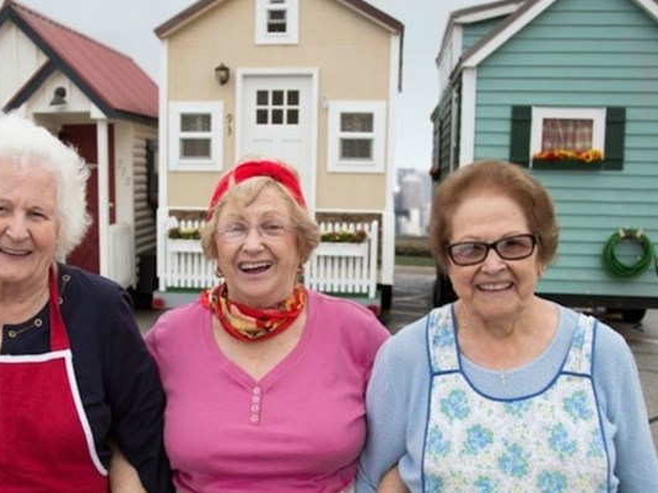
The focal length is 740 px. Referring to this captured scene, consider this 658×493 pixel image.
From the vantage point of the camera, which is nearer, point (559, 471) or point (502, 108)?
point (559, 471)

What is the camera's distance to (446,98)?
11.3 m

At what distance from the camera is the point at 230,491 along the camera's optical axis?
84.6 inches

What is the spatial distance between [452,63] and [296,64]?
250cm

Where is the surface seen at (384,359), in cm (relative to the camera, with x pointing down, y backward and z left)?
(33, -216, -16)

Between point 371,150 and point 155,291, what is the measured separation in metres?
3.26

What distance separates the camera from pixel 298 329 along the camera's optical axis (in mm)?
2335

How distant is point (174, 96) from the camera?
932cm

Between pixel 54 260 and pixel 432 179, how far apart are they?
11.1 meters

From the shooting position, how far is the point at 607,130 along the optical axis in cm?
839

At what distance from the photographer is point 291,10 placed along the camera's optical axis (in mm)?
9069

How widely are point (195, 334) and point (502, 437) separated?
97 centimetres

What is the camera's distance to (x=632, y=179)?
8410mm

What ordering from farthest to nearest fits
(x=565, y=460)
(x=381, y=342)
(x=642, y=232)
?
1. (x=642, y=232)
2. (x=381, y=342)
3. (x=565, y=460)

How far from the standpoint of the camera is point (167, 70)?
9.31 metres

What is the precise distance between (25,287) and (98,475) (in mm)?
582

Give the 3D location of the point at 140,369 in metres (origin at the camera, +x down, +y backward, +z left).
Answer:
(0.36, -2.13, 0.55)

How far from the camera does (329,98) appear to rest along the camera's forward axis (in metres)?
9.11

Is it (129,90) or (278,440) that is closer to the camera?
(278,440)

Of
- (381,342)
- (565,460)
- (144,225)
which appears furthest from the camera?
(144,225)

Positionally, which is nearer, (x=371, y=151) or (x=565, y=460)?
(x=565, y=460)

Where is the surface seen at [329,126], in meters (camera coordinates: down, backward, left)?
(-1.47, -9.12, 0.00)

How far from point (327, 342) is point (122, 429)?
67 cm
